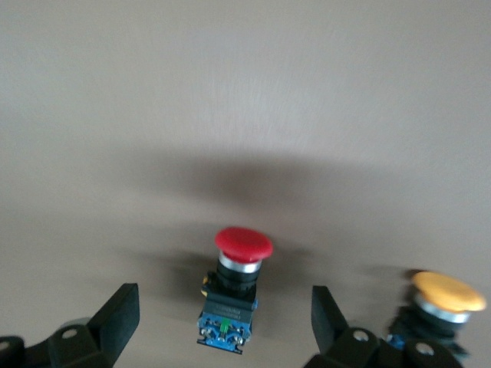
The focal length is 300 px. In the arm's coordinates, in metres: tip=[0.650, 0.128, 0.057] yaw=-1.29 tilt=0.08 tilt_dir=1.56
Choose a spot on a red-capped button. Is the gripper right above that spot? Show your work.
Red-capped button: pixel (235, 286)
Where the gripper would land: (233, 273)
Gap right in the picture ≈ 0.001 m
Gap up in the picture ≈ -0.010 m
Picture right, in the arm's axes = (cos(yaw), sin(yaw)) = (cos(-1.29), sin(-1.29)) = (0.277, -0.961)
Picture up, in the arm's axes = (-sin(yaw), cos(yaw)) = (0.961, 0.277)
Move = gap right × picture right + gap up × picture up = 0.001 × (0.277, -0.961) + (-0.010) × (0.961, 0.277) = (-0.009, -0.004) m
Goal = tip + move = (0.650, 0.128) + (-0.009, -0.004) = (0.641, 0.124) m
Distance to move = √((-0.009)² + (-0.004)²) = 0.010 m
Lined up (within 0.02 m)? 0.010 < 0.02, so yes
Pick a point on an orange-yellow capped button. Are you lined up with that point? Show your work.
Orange-yellow capped button: pixel (442, 298)
Where the gripper would land: (233, 273)
Gap right in the picture ≈ 0.134 m
Gap up in the picture ≈ -0.017 m
Picture right, in the arm's axes = (cos(yaw), sin(yaw)) = (cos(-1.29), sin(-1.29)) = (0.277, -0.961)
Picture up, in the arm's axes = (-sin(yaw), cos(yaw)) = (0.961, 0.277)
Move = gap right × picture right + gap up × picture up = 0.134 × (0.277, -0.961) + (-0.017) × (0.961, 0.277) = (0.021, -0.133) m
Goal = tip + move = (0.650, 0.128) + (0.021, -0.133) = (0.671, -0.005) m
Distance to move = √(0.021² + (-0.133)²) = 0.135 m
Lined up (within 0.02 m)? 0.135 ≥ 0.02, so no
